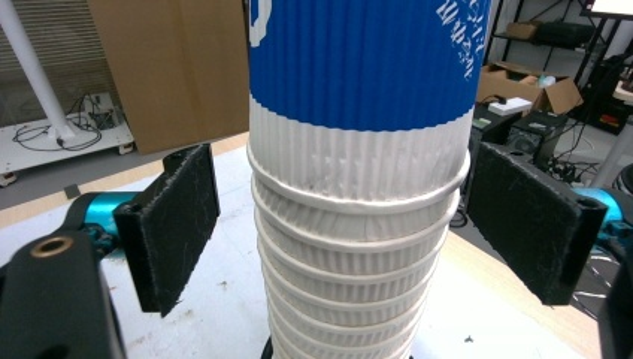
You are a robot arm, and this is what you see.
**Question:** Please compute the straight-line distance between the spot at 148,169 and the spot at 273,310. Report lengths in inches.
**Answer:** Close to 22.5 in.

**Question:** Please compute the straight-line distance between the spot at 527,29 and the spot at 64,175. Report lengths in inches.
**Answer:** Close to 129.1 in.

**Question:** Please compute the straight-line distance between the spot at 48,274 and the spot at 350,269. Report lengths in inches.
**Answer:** Close to 3.0 in.

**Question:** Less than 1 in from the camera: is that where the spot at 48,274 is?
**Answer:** No

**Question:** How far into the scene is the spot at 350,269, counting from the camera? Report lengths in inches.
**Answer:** Roughly 4.0 in.

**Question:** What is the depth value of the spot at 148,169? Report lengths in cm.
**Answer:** Looks like 61.6 cm.

